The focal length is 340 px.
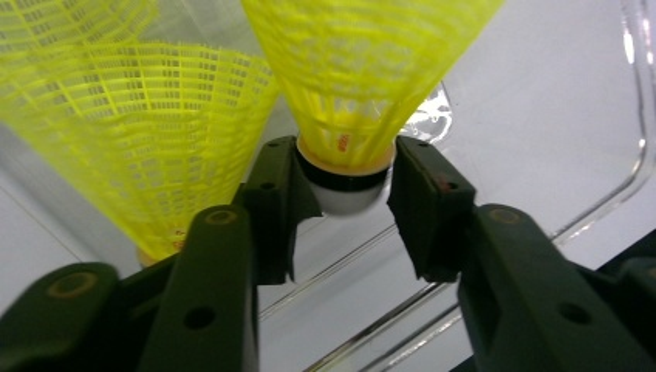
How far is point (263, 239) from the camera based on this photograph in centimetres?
7.8

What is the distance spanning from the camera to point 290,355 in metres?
0.158

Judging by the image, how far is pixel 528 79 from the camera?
15.1 centimetres

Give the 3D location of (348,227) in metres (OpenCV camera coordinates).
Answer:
(0.010, 0.018, 0.147)

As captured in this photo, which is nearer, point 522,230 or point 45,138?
point 522,230

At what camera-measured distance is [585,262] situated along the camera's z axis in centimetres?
19.7

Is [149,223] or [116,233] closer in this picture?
[149,223]

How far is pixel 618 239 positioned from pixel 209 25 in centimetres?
24.7

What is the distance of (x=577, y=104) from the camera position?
163 millimetres

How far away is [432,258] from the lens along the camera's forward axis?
8.1cm

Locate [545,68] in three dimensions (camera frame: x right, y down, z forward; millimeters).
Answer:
(100, -53, 152)

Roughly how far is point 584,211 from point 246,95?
0.192 m

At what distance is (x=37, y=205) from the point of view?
0.368 feet

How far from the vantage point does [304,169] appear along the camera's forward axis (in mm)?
97

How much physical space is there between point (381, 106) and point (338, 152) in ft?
0.056

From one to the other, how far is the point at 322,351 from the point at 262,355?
2.9cm
